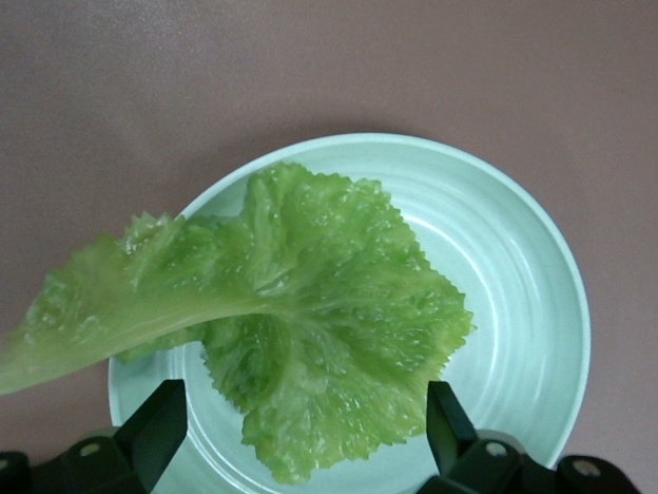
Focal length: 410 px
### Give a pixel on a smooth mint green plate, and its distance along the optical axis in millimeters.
(519, 276), 179 mm

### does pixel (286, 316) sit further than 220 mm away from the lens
no

